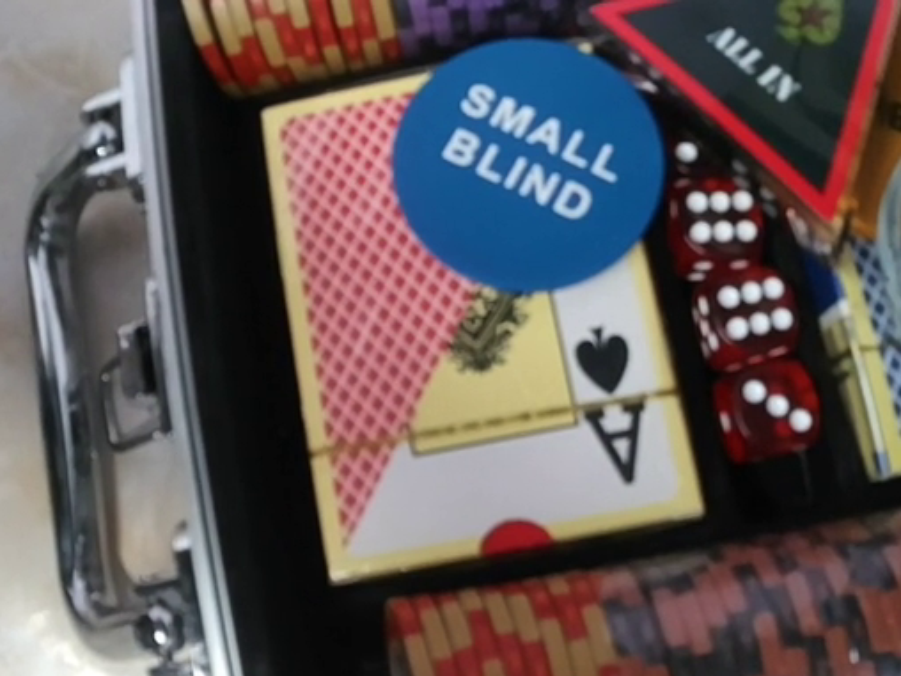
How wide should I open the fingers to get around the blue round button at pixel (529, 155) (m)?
0.048
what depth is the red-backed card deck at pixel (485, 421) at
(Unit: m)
0.154
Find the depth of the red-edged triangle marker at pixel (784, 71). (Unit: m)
0.144
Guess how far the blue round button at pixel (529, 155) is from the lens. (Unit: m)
0.156
